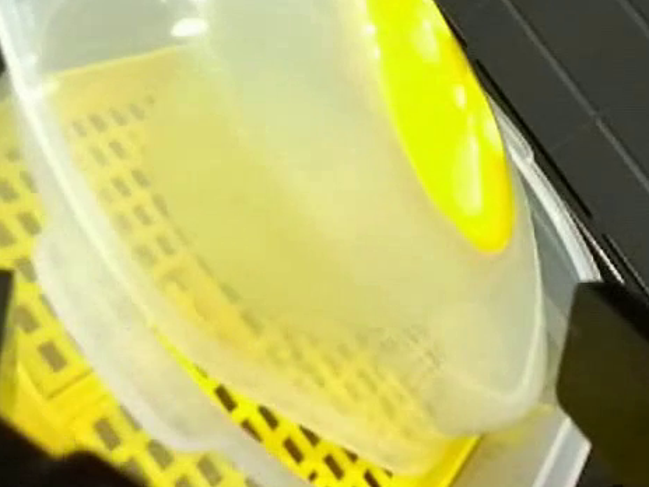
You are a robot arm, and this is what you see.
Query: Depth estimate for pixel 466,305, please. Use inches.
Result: 9.6 inches
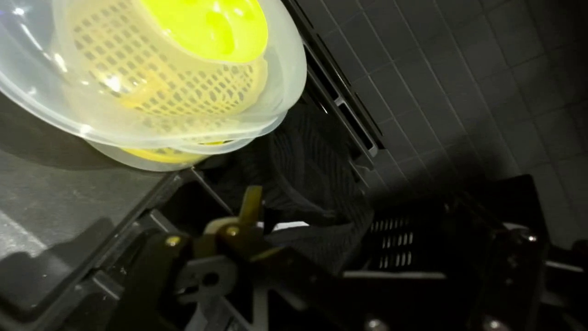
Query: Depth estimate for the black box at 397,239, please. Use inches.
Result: 22.7 inches
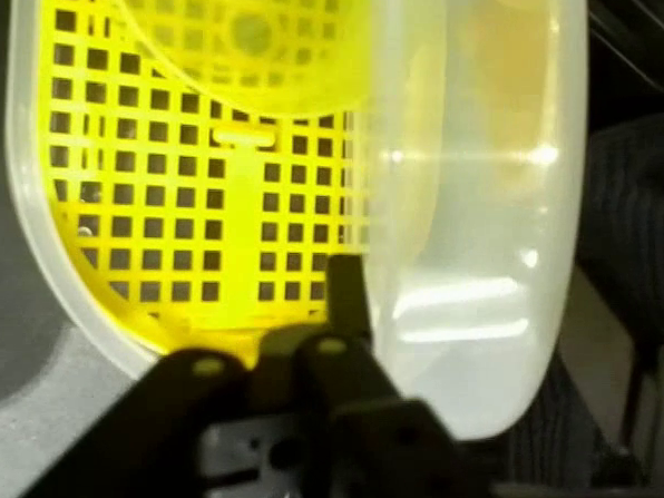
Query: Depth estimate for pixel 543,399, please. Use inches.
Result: 11.4 inches
